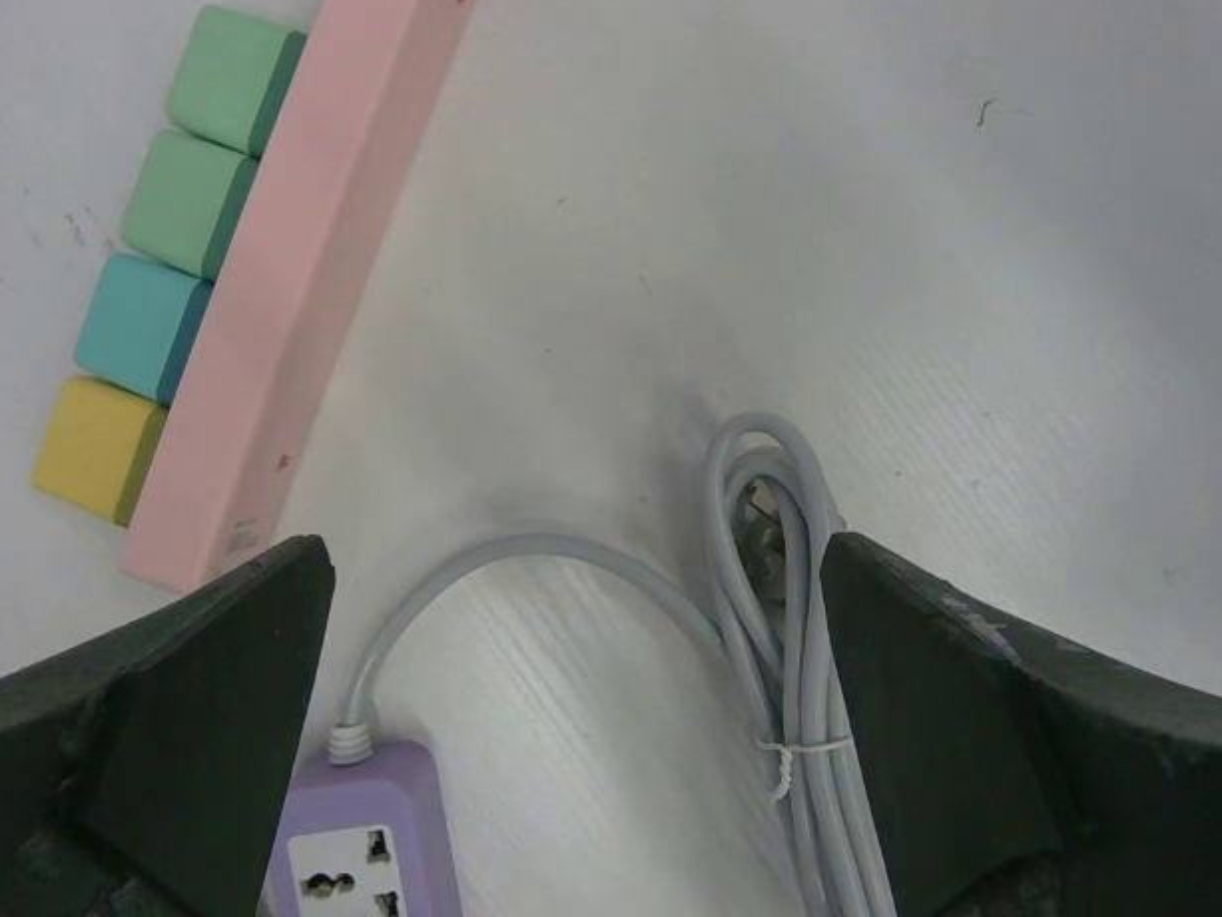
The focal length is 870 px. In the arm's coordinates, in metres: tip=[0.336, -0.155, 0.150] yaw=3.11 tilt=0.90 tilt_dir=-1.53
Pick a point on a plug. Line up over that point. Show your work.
Plug: pixel (363, 858)
Where the gripper would land: (616, 505)
Error right in the image ≈ -0.077 m
Error up in the image ≈ -0.107 m
Image right, in the arm's axes = (cos(yaw), sin(yaw)) = (cos(3.11), sin(3.11)) = (-1.000, 0.032)
Image up, in the arm's axes = (-sin(yaw), cos(yaw)) = (-0.032, -1.000)
Move = error right * image right + error up * image up = -0.077 * (-1.000, 0.032) + (-0.107) * (-0.032, -1.000) = (0.080, 0.105) m
Target = tip + move = (0.336, -0.155) + (0.080, 0.105) = (0.416, -0.050) m
Length of the move = sqrt(0.080^2 + 0.105^2) = 0.132 m
Lined up before the move (within 0.02 m)? 0.132 >= 0.02, so no
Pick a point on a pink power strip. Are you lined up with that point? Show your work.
Pink power strip: pixel (363, 38)
Where the gripper would land: (616, 505)
Error right in the image ≈ -0.068 m
Error up in the image ≈ 0.136 m
Image right, in the arm's axes = (cos(yaw), sin(yaw)) = (cos(3.11), sin(3.11)) = (-1.000, 0.032)
Image up, in the arm's axes = (-sin(yaw), cos(yaw)) = (-0.032, -1.000)
Move = error right * image right + error up * image up = -0.068 * (-1.000, 0.032) + 0.136 * (-0.032, -1.000) = (0.064, -0.138) m
Target = tip + move = (0.336, -0.155) + (0.064, -0.138) = (0.400, -0.293) m
Length of the move = sqrt(0.064^2 + (-0.138)^2) = 0.152 m
Lined up (within 0.02 m)? 0.152 >= 0.02, so no
